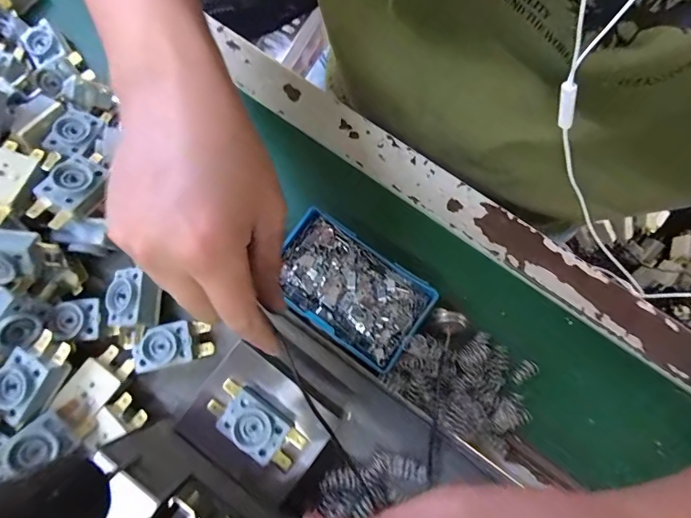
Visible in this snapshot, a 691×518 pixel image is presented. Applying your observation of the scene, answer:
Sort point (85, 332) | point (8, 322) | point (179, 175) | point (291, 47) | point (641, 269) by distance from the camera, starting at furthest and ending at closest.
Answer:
point (641, 269) > point (291, 47) > point (85, 332) > point (8, 322) > point (179, 175)

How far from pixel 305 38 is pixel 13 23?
0.359 meters

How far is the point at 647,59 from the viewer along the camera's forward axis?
0.205 metres

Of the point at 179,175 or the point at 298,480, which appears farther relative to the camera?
the point at 298,480

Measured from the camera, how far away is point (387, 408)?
0.871ft

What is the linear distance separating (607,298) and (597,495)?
0.608 feet

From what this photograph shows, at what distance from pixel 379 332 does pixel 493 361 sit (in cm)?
8.7

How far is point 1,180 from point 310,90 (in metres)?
0.226

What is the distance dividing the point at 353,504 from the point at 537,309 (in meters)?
0.191

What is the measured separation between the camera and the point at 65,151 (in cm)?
28.2

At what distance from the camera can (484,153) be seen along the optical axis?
0.324 metres

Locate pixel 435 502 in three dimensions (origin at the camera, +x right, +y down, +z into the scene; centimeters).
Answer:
(3.6, 9.8, 16.0)

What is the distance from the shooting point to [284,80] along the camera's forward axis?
33.8cm

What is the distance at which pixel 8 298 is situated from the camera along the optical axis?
0.237 metres

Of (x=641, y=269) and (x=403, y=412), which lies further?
(x=641, y=269)

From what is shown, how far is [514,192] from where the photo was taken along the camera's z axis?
1.144ft

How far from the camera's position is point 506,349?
0.972 feet

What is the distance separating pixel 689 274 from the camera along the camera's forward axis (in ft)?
2.102

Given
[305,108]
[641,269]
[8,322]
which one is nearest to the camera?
[8,322]

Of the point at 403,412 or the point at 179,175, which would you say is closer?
the point at 179,175

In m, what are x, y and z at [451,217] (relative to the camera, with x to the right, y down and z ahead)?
(0.085, -0.033, 0.317)

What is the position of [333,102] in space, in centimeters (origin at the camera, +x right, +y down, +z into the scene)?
(-1.0, -13.3, 33.8)

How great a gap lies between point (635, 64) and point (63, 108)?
0.368m
